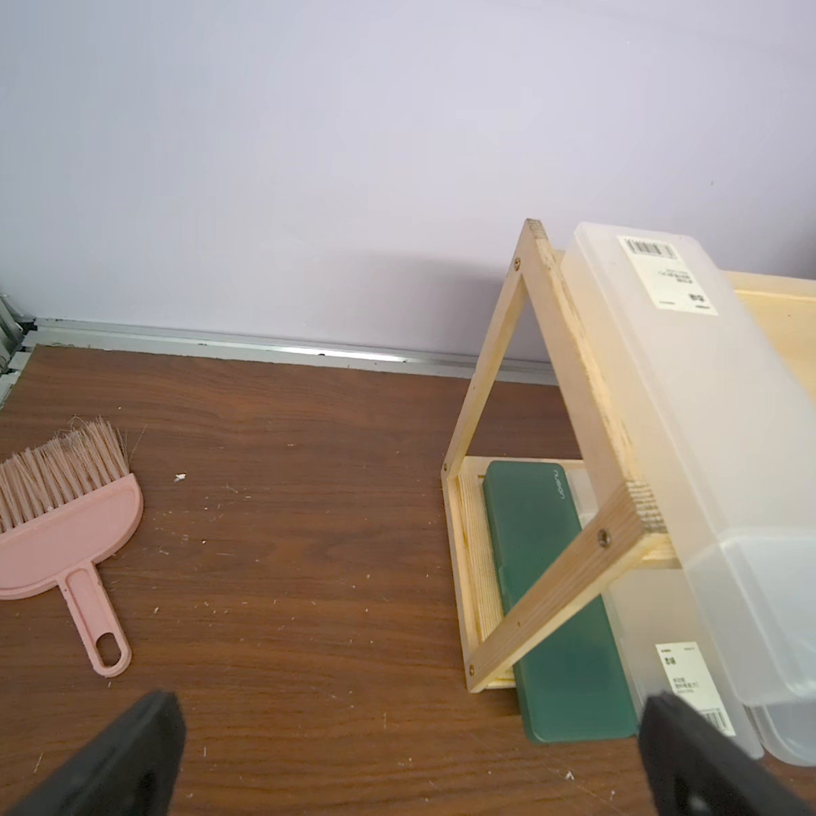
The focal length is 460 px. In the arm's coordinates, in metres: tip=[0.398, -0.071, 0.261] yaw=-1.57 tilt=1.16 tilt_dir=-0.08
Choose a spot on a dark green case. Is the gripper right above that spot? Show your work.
Dark green case: at (572, 689)
Where the gripper would land: (342, 788)
Gap right in the image: about 0.141 m
Gap up in the image: about 0.048 m
Image right, in the arm's axes = (cos(yaw), sin(yaw)) = (cos(-1.57), sin(-1.57)) = (0.001, -1.000)
Image up, in the arm's axes = (-sin(yaw), cos(yaw)) = (1.000, 0.001)
Move = gap right * image right + gap up * image up = 0.141 * (0.001, -1.000) + 0.048 * (1.000, 0.001) = (0.048, -0.141) m
Target = tip + move = (0.398, -0.071) + (0.048, -0.141) = (0.446, -0.212) m
Length of the move = sqrt(0.048^2 + (-0.141)^2) = 0.149 m
Lined up (within 0.02 m)? 0.149 >= 0.02, so no
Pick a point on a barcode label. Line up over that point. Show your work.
Barcode label: at (681, 658)
Where the gripper would land: (342, 788)
Gap right in the image: about 0.226 m
Gap up in the image: about 0.068 m
Image right, in the arm's axes = (cos(yaw), sin(yaw)) = (cos(-1.57), sin(-1.57)) = (0.001, -1.000)
Image up, in the arm's axes = (-sin(yaw), cos(yaw)) = (1.000, 0.001)
Move = gap right * image right + gap up * image up = 0.226 * (0.001, -1.000) + 0.068 * (1.000, 0.001) = (0.068, -0.226) m
Target = tip + move = (0.398, -0.071) + (0.068, -0.226) = (0.466, -0.297) m
Length of the move = sqrt(0.068^2 + (-0.226)^2) = 0.236 m
Already lined up (within 0.02 m)? 0.236 >= 0.02, so no
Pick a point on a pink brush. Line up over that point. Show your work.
Pink brush: at (42, 514)
Where the gripper would land: (342, 788)
Gap right in the image: about -0.242 m
Gap up in the image: about 0.156 m
Image right, in the arm's axes = (cos(yaw), sin(yaw)) = (cos(-1.57), sin(-1.57)) = (0.001, -1.000)
Image up, in the arm's axes = (-sin(yaw), cos(yaw)) = (1.000, 0.001)
Move = gap right * image right + gap up * image up = -0.242 * (0.001, -1.000) + 0.156 * (1.000, 0.001) = (0.156, 0.242) m
Target = tip + move = (0.398, -0.071) + (0.156, 0.242) = (0.554, 0.171) m
Length of the move = sqrt(0.156^2 + 0.242^2) = 0.288 m
Already lined up (within 0.02 m)? 0.288 >= 0.02, so no
